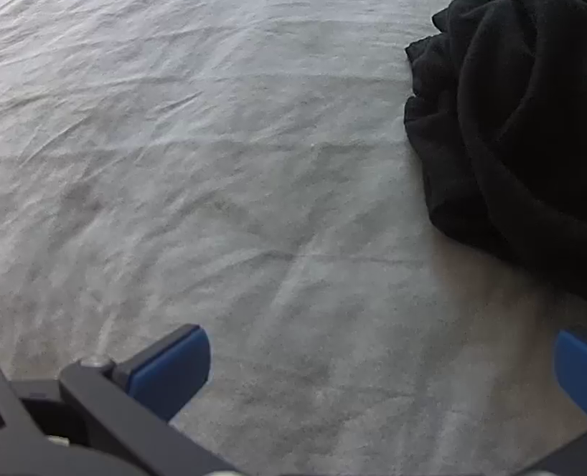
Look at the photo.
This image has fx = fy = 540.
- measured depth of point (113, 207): 25.3 cm
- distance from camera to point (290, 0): 35.4 cm
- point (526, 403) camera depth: 16.8 cm
